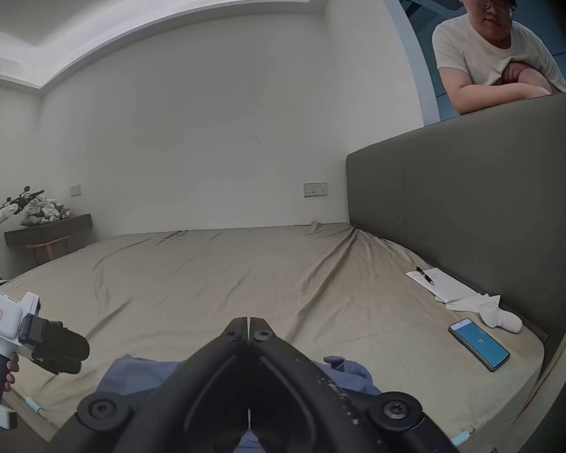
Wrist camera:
Would you say the point at [363, 226] is behind the point at [86, 315], depth-wise, from the camera's view?
yes
Which is at a greater distance from the camera, the point at [386, 127] or the point at [104, 341]?
As for the point at [386, 127] and the point at [104, 341], the farther away is the point at [386, 127].
From the camera's point of view, which is nearer: the point at [268, 243] or the point at [296, 253]?
Of the point at [296, 253] and the point at [268, 243], the one nearer the lens is the point at [296, 253].
From the camera, how far is the point at [242, 240] in centimetres?
In camera coordinates, the point at [242, 240] has a depth of 118.2 cm.
